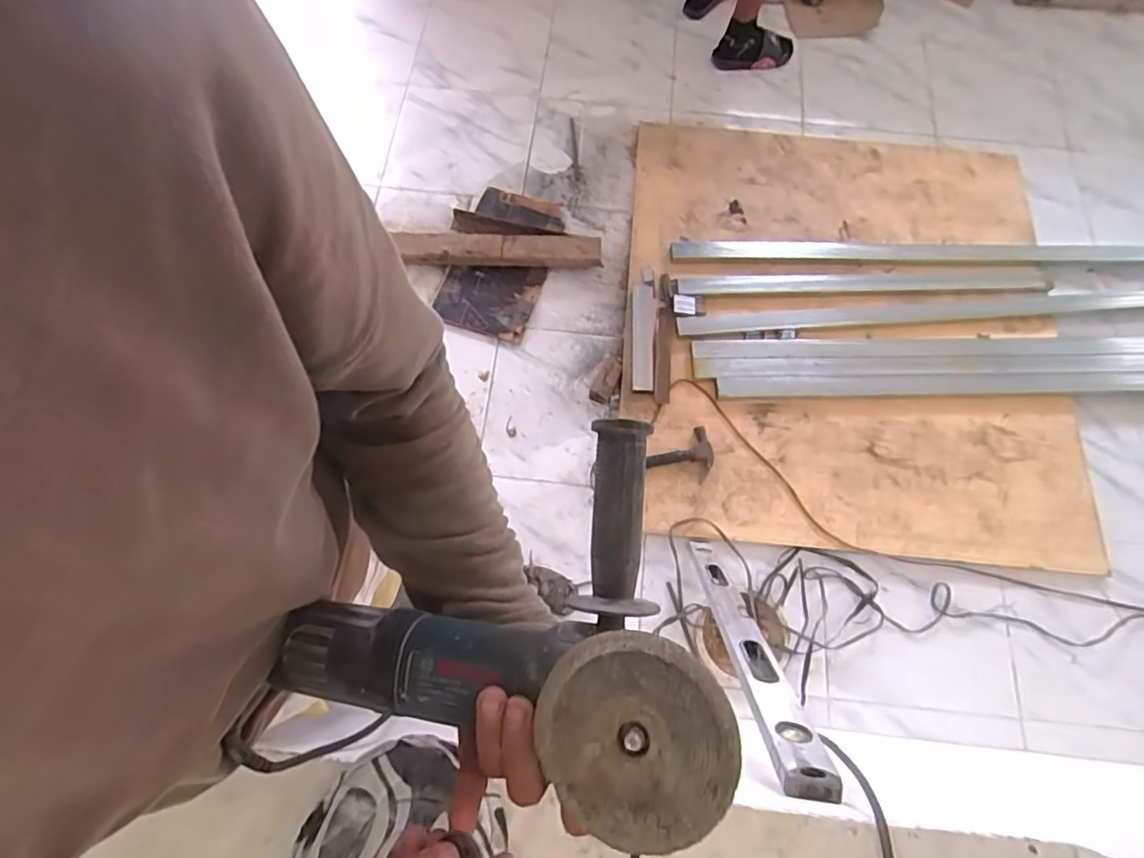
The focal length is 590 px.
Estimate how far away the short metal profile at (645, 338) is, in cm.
146.4
